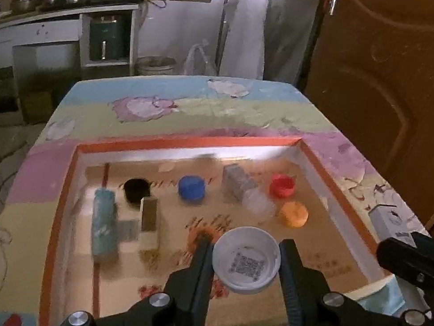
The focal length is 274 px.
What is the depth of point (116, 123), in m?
0.39
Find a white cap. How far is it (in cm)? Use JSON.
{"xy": [246, 260], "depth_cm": 11.6}
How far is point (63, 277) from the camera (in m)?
0.19
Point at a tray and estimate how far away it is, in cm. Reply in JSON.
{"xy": [60, 205], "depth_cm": 21.8}
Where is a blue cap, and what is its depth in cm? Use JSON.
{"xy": [191, 186], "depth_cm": 28.8}
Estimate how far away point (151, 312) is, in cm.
7.1
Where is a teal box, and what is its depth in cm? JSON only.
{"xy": [104, 224], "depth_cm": 22.6}
